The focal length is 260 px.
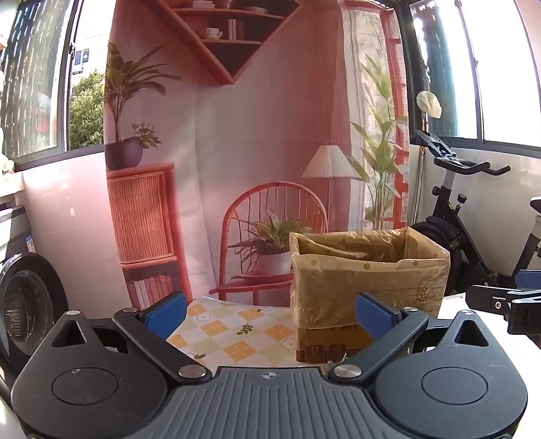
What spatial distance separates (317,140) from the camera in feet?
2.955

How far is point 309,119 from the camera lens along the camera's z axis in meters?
0.872

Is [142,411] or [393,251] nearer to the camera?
[142,411]

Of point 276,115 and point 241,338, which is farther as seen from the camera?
point 276,115

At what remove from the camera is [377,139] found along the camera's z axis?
1.015 m

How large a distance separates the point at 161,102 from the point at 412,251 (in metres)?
0.784

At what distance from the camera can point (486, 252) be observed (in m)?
1.141

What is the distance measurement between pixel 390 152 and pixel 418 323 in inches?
44.96

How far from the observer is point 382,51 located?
94.7 centimetres

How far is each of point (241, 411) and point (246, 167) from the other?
31.74 inches

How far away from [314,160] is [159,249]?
1.977 ft

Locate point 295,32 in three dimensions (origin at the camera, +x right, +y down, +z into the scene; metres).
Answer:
(0.089, -0.674, 0.771)

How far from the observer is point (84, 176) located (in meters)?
0.898

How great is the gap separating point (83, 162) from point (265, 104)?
2.571ft

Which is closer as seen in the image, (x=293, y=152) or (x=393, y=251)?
(x=393, y=251)

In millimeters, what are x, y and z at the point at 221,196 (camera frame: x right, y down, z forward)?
(-151, -71, 810)

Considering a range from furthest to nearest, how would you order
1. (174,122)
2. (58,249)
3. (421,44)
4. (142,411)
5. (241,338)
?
(421,44), (58,249), (174,122), (241,338), (142,411)

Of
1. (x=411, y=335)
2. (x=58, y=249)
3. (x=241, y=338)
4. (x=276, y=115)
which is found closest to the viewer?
(x=411, y=335)

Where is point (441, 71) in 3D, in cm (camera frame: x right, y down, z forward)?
(124.0, -110.3, 139.8)

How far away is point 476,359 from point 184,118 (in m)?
0.807

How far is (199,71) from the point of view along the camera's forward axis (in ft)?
2.279

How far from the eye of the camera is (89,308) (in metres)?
0.972

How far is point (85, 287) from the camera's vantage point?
0.958 metres
